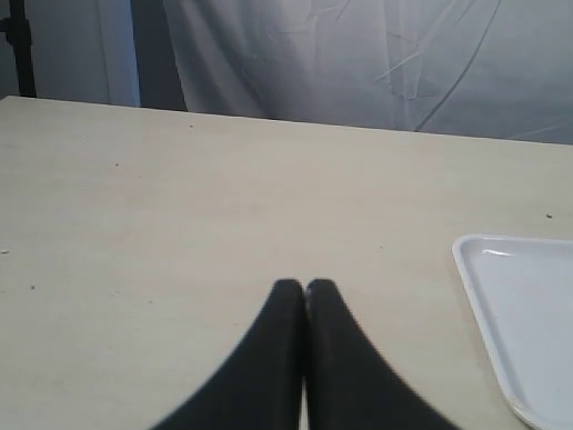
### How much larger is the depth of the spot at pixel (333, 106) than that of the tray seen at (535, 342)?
About 46.2 cm.

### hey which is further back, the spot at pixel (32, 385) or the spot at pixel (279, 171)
The more distant is the spot at pixel (279, 171).

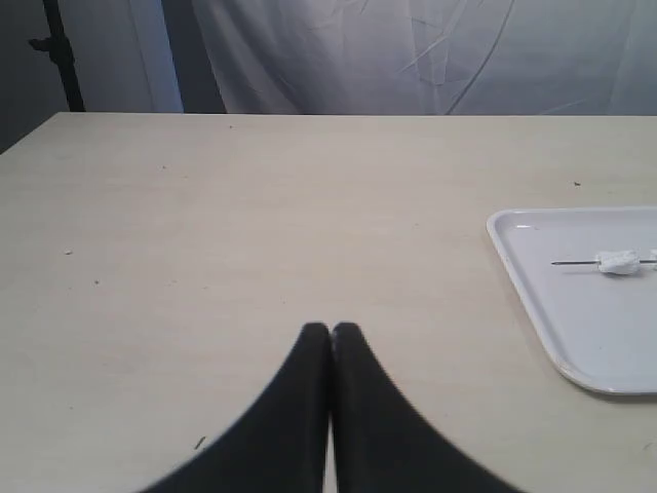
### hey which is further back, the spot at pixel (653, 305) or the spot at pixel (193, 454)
The more distant is the spot at pixel (653, 305).

